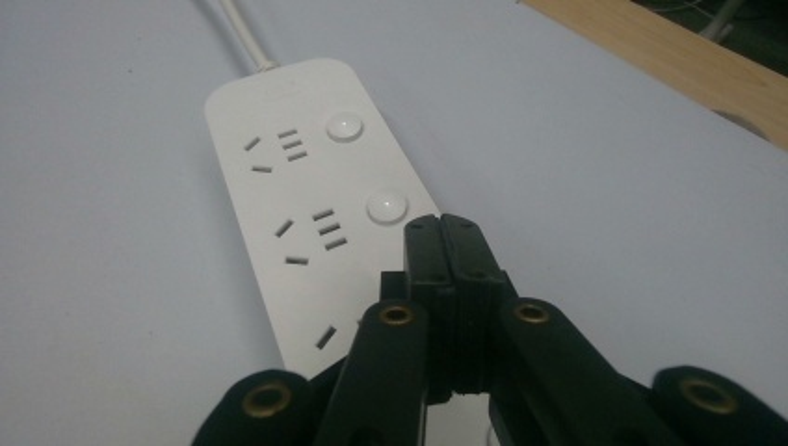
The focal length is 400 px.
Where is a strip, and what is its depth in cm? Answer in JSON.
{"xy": [307, 203], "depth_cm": 14.3}
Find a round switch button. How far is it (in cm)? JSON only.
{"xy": [387, 205], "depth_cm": 14.3}
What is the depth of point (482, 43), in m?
0.237
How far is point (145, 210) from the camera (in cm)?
17.5
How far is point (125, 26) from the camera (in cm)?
23.6
